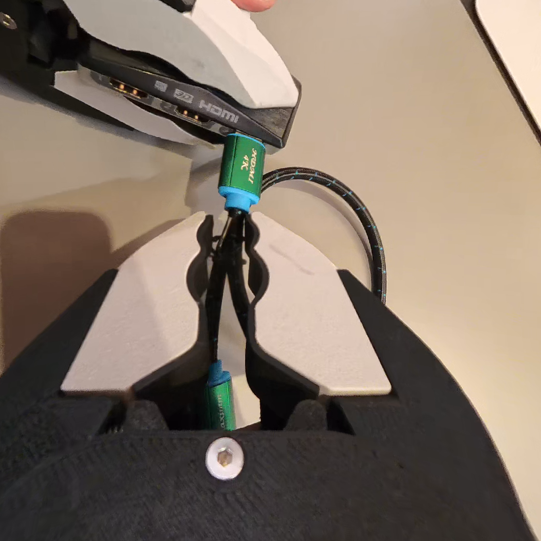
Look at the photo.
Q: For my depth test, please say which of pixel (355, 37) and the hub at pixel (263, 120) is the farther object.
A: Pixel (355, 37) is the more distant one.
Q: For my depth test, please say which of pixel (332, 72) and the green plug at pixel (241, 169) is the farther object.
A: Pixel (332, 72) is the more distant one.
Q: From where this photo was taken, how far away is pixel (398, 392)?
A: Maybe 7.0 centimetres.
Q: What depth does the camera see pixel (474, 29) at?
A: About 28.6 centimetres.
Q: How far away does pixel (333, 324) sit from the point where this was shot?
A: 8.2 centimetres.
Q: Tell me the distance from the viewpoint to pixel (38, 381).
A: Looks like 6.2 centimetres.
